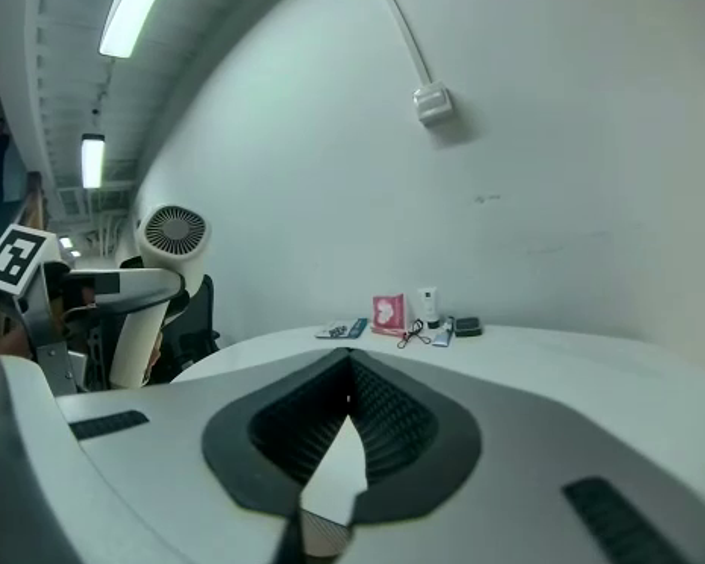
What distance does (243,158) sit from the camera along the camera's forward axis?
2.970 ft

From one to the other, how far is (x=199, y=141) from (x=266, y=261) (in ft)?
3.22

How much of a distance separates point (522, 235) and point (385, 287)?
0.40 meters

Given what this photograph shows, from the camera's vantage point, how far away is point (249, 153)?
0.87 m

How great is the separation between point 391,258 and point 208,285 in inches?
37.24

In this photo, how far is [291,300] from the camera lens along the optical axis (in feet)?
3.15

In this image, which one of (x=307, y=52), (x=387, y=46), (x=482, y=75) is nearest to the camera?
(x=482, y=75)

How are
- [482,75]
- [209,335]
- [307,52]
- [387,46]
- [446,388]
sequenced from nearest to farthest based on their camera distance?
[446,388] → [482,75] → [387,46] → [307,52] → [209,335]

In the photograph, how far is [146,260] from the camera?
0.565 ft

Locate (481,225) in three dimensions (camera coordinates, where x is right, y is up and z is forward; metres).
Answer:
(0.317, 0.130, 0.508)

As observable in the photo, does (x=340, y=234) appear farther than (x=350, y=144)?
Yes

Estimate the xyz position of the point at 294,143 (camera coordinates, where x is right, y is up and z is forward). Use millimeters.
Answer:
(-213, 503, 725)

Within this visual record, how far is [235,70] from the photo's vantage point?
0.79 m

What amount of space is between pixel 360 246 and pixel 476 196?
1.202ft

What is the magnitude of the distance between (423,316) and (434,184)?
1.214 ft

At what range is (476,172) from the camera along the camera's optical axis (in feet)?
1.55

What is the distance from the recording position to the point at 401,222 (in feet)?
2.02

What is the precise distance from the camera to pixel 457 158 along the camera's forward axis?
0.48 m

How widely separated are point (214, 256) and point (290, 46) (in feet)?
3.97

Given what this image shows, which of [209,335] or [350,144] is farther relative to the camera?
[209,335]

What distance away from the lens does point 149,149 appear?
1.84 m

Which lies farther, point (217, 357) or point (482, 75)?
point (217, 357)

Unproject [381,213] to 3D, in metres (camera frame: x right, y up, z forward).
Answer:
(0.084, 0.198, 0.637)
